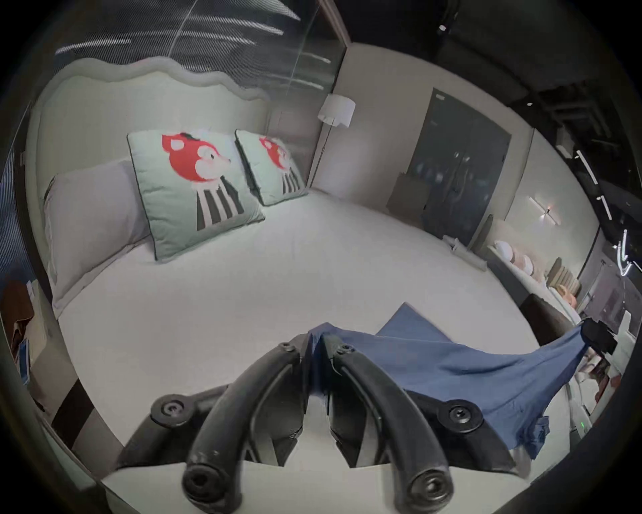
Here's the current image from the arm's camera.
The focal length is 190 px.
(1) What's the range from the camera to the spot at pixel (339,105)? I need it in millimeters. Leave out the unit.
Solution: 1590
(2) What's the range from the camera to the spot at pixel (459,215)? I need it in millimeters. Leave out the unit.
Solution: 2403
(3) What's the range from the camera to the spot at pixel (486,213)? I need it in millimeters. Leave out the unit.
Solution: 2200
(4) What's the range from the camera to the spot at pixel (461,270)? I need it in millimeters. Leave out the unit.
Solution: 829
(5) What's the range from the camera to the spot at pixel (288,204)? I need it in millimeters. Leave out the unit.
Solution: 913
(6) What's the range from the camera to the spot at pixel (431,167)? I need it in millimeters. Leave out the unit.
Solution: 2250
